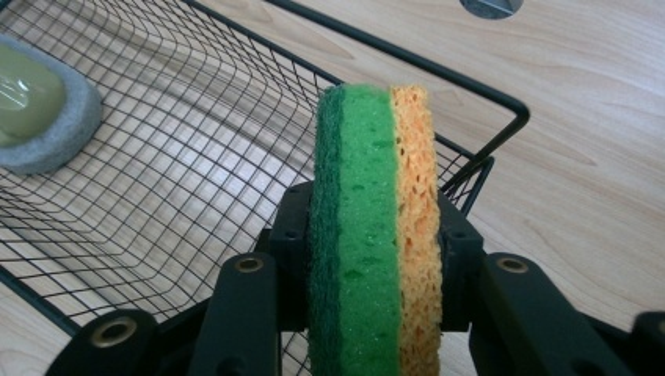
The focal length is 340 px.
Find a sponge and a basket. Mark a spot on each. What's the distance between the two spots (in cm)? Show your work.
Sponge: pixel (49, 101), depth ≈ 21.3 cm
Basket: pixel (126, 226), depth ≈ 21.8 cm
Offset across the image ≈ 9.2 cm
Depth offset = 21.8 − 21.3 = 0.5 cm
Total distance = √(offset across the image² + depth offset²) = √(9.2² + 0.5²) = 9.2 cm
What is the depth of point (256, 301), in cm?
6.1
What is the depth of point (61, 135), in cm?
21.6
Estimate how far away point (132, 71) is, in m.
0.252
